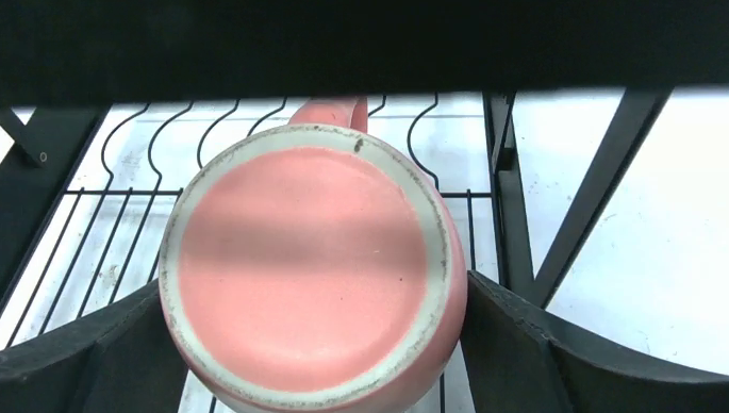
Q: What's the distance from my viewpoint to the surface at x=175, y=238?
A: 90 millimeters.
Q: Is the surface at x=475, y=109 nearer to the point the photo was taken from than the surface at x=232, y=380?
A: No.
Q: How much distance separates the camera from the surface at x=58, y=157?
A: 287 millimeters, roughly.
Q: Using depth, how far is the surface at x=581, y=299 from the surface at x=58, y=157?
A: That's roughly 327 millimeters.
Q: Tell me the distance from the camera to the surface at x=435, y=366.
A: About 89 millimeters.
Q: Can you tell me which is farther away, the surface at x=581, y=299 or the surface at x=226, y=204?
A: The farther one is the surface at x=581, y=299.
